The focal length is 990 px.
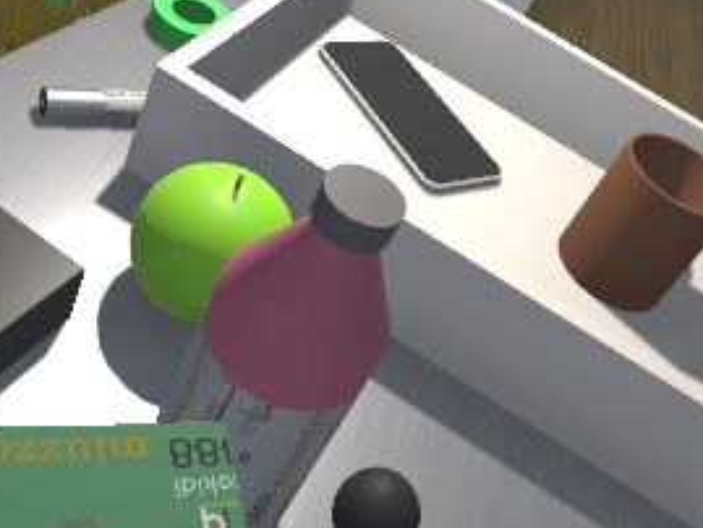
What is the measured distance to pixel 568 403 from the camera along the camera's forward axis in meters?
0.537

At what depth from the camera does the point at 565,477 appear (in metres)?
0.539

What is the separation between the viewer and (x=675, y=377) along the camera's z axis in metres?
0.509

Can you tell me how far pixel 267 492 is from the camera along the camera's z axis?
394mm

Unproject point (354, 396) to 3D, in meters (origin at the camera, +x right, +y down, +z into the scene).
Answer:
(0.001, 0.048, 0.368)

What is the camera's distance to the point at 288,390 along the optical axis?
347mm

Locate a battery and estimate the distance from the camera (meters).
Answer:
(90, 103), 0.575 meters

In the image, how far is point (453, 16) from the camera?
75.2 centimetres

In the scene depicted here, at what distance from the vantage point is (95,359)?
47.7 cm

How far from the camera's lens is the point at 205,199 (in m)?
0.468

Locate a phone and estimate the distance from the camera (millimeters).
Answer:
(411, 116), 704 millimeters
